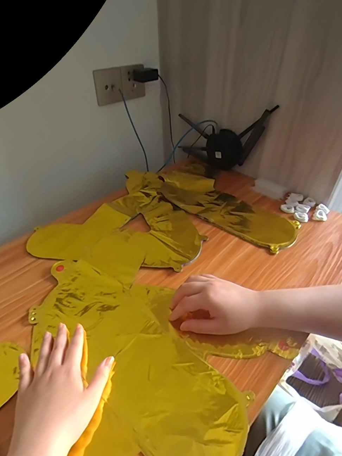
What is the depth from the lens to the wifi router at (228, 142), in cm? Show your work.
Opposite edges: (178, 116), (279, 107)
Actual size across the line of sight ≈ 30.0 cm
Apparent size = √((279 − 178)² + (116 − 107)²) = 101 px
Focal length ≈ 260 px
Distance from the camera = focal length × actual size / apparent size = 260 × 30.0 / 101 = 77.2 cm
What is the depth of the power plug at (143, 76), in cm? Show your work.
Opposite edges: (132, 77), (158, 74)
Actual size across the line of sight ≈ 8.0 cm
Apparent size = √((158 − 132)² + (77 − 74)²) = 26 px
Distance from the camera = focal length × actual size / apparent size = 260 × 8.0 / 26 = 80.0 cm
